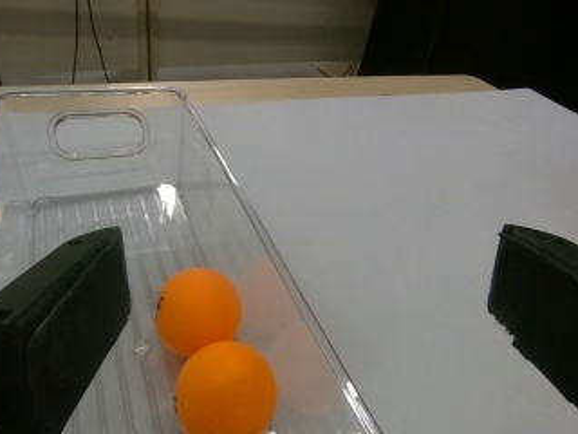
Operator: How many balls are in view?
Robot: Two balls.
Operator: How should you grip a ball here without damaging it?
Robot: Gently, with light pressure around its sides.
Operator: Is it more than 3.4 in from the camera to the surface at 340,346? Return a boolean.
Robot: true
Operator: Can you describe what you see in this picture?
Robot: I see a clear plastic bin with orange balls in it, sitting on a table with a white surface, with my dark gripper fingers at either side.
